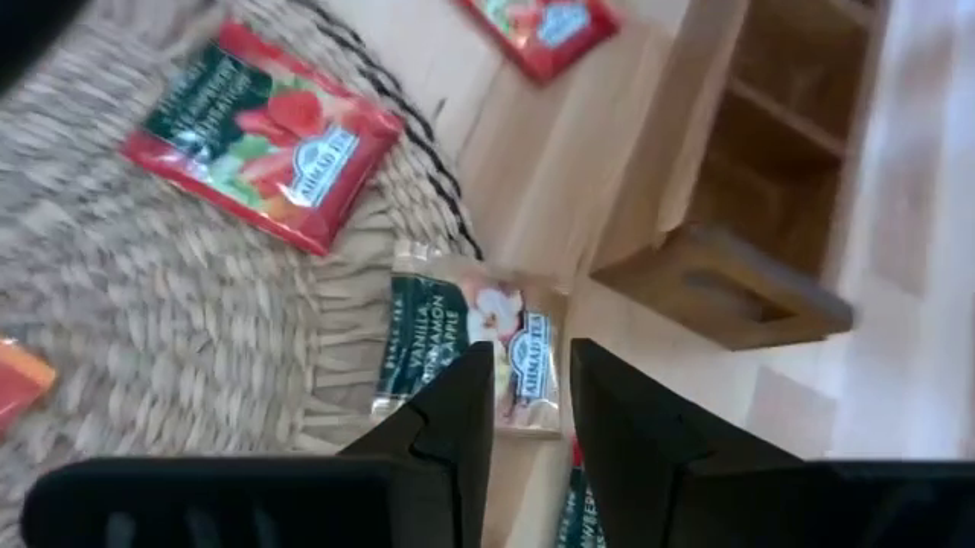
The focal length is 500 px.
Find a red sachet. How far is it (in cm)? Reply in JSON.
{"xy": [265, 139], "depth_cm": 17.8}
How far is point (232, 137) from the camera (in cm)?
17.5
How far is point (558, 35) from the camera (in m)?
0.23
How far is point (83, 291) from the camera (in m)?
0.16
